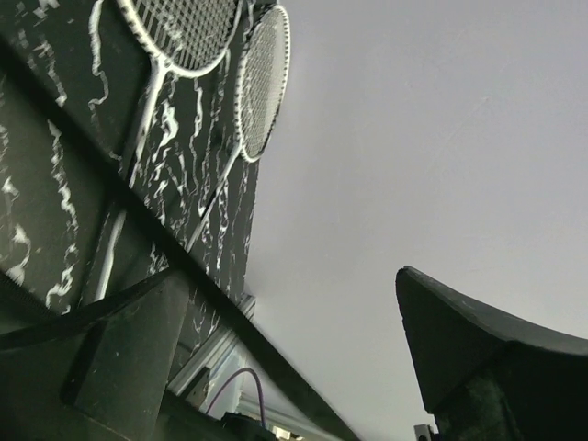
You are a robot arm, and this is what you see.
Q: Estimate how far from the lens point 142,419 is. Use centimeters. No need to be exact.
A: 11 centimeters from the camera.
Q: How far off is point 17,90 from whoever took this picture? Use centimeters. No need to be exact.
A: It's about 21 centimeters away.
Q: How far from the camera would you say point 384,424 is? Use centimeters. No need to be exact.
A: I'd estimate 81 centimeters.
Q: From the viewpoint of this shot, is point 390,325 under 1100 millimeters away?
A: Yes
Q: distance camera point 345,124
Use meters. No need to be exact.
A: Around 0.63 meters.
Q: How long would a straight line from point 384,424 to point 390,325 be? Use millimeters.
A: I'd say 264 millimeters.
